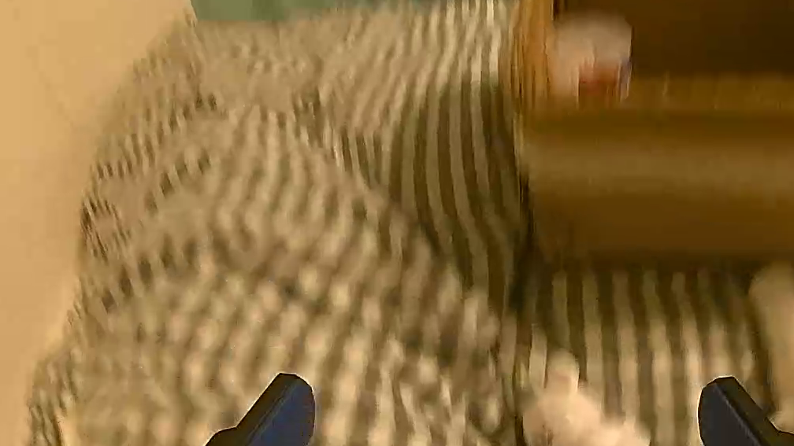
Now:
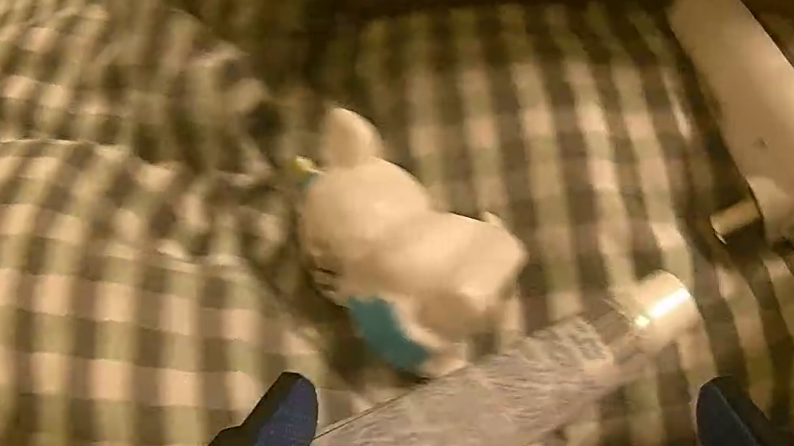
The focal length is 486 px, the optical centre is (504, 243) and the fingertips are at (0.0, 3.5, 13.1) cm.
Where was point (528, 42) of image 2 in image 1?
[660, 305]
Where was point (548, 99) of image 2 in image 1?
[669, 348]
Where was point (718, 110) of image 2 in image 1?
[770, 356]
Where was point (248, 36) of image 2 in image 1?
[484, 279]
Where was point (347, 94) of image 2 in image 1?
[540, 322]
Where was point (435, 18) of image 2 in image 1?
[601, 278]
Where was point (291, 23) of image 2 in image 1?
[509, 271]
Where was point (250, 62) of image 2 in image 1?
[487, 301]
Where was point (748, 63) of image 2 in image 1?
[788, 332]
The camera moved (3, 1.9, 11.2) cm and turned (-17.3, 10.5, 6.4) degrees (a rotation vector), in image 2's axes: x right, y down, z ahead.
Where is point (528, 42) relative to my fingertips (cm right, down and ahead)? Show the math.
Same point in image 1: (660, 305)
Lens distortion: too large to triangulate
Depth by eye: about 16.8 cm
Right of the camera: about 0.9 cm
Down from the camera: about -7.4 cm
Offset = (right, down, depth) - fingertips = (0.9, -7.4, 16.8) - (0.0, 3.5, 13.1) = (0.9, -10.9, 3.7) cm
Between the fingers? no
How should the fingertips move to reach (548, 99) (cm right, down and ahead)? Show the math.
Same point in image 1: (669, 348)
Lens distortion: too large to triangulate
Depth by eye: about 15.6 cm
Right of the camera: about 1.5 cm
Down from the camera: about -4.8 cm
Offset = (right, down, depth) - fingertips = (1.5, -4.8, 15.6) - (0.0, 3.5, 13.1) = (1.5, -8.3, 2.5) cm
Between the fingers? no
